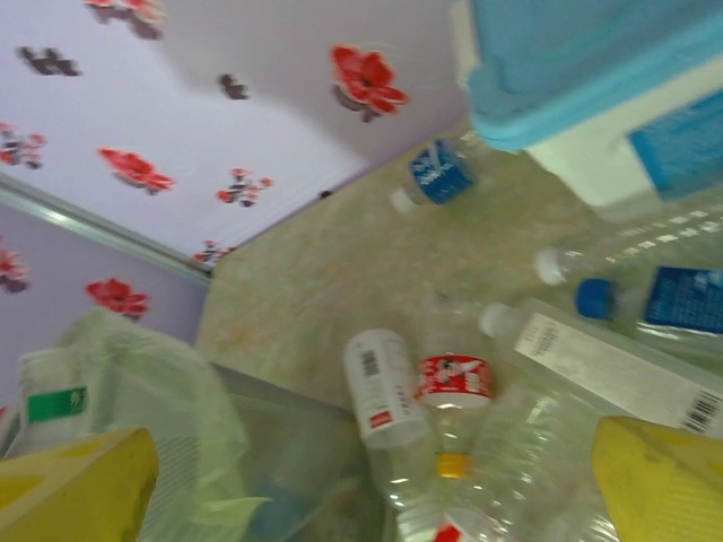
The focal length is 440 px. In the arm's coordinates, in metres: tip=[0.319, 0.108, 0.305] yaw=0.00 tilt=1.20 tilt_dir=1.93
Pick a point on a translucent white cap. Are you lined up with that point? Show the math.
Translucent white cap: pixel (495, 311)
Going straight down, the gripper lands at: (698, 529)
Gap right in the picture ≈ -0.077 m
Gap up in the picture ≈ 0.167 m
Picture right, in the arm's axes = (cos(yaw), sin(yaw)) = (cos(0.00), sin(0.00)) = (1.000, 0.000)
Picture up, in the arm's axes = (-sin(yaw), cos(yaw)) = (0.000, 1.000)
Move = gap right × picture right + gap up × picture up = -0.077 × (1.000, 0.000) + 0.167 × (0.000, 1.000) = (-0.077, 0.167) m
New position = tip + move = (0.319, 0.108) + (-0.077, 0.167) = (0.242, 0.275) m
Length of the move = √((-0.077)² + 0.167²) = 0.184 m
Lined up (within 0.02 m)? 0.184 ≥ 0.02, so no
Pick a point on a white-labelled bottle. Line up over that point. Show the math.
White-labelled bottle: pixel (684, 236)
Going straight down, the gripper lands at: (698, 529)
Gap right in the picture ≈ 0.068 m, after correcting for the viewing angle (in raw pixels, the point is left of the landing spot)
Gap up in the picture ≈ 0.177 m
Picture right, in the arm's axes = (cos(yaw), sin(yaw)) = (cos(0.00), sin(0.00)) = (1.000, 0.000)
Picture up, in the arm's axes = (-sin(yaw), cos(yaw)) = (0.000, 1.000)
Move = gap right × picture right + gap up × picture up = 0.068 × (1.000, 0.000) + 0.177 × (0.000, 1.000) = (0.068, 0.177) m
New position = tip + move = (0.319, 0.108) + (0.068, 0.177) = (0.387, 0.285) m
Length of the move = √(0.068² + 0.177²) = 0.190 m
Lined up to begin with (within 0.02 m)? 0.190 ≥ 0.02, so no
